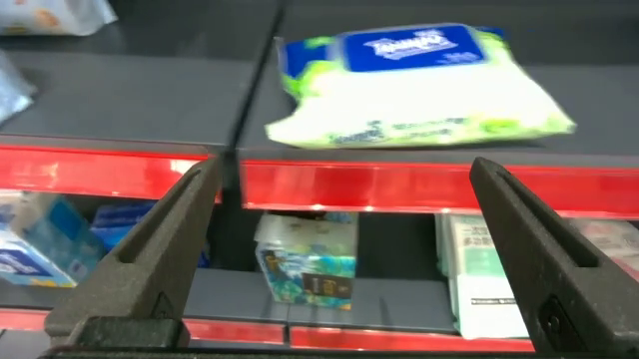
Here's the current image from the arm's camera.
(1) Pixel <548, 135> vs pixel <598, 39>: is the first one farther from the camera? Yes or no?
Solution: no
(2) How far away does pixel <139, 73> sit from the point where this was shot, in metres? Roughly is fine. Number only.
Solution: 0.32
(3) What is the Euclidean distance between pixel <548, 135> and pixel <139, 73>, in metres? Roughly is fine. Number only.
Solution: 0.37
